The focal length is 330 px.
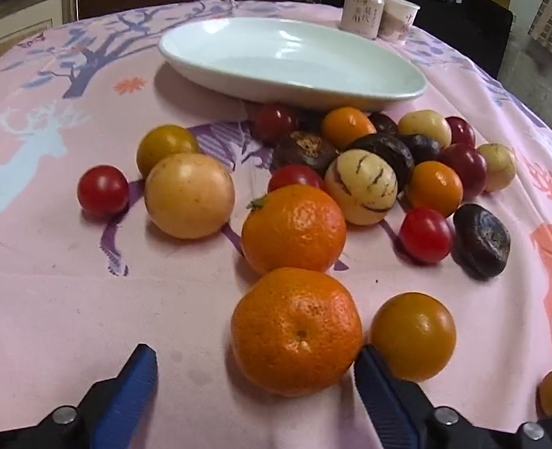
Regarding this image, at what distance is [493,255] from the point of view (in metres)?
0.16

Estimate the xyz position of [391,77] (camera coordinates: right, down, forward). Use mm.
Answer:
(126, -163, 318)

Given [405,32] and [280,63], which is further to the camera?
[405,32]

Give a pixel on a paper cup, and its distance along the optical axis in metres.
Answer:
(399, 18), 0.460 metres

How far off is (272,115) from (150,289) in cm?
13.8

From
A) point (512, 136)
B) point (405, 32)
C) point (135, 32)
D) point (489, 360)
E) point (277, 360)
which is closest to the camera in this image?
point (277, 360)

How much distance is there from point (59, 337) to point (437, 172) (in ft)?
0.73

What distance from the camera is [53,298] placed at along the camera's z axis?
0.13 m

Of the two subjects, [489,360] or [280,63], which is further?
[280,63]

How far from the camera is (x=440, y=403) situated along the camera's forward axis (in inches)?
4.72

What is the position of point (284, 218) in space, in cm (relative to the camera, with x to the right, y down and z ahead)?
(0.3, -0.2, 13.1)

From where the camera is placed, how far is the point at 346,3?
0.45 meters

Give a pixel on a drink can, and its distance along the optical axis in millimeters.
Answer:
(361, 12), 446 millimeters

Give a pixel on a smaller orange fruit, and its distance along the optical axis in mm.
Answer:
(413,335), 110 mm

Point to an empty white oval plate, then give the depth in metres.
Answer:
[291,61], 0.326 metres

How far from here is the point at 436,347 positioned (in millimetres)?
109

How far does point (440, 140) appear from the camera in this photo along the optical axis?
0.718ft

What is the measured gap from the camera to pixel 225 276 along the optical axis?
15.2 centimetres

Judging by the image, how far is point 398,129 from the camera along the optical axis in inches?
9.18

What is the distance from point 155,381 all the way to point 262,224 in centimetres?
7.6

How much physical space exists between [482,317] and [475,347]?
21mm
